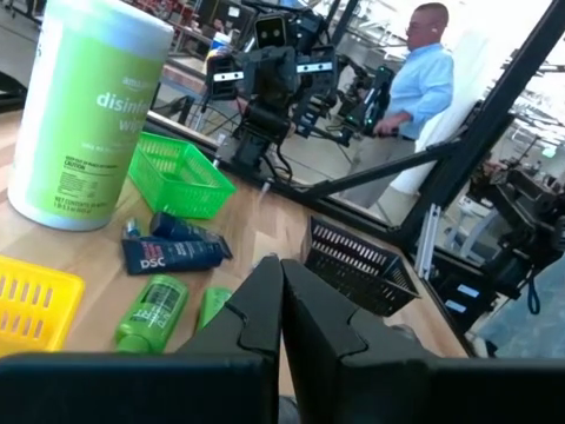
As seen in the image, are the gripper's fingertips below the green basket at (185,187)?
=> Yes
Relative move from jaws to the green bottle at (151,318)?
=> Left: 3 inches, down: 5 inches, forward: 6 inches
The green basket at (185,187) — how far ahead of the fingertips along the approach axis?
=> Around 15 inches
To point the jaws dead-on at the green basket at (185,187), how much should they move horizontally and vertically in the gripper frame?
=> Left: 3 inches, down: 3 inches
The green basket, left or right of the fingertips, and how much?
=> Left: 3 inches
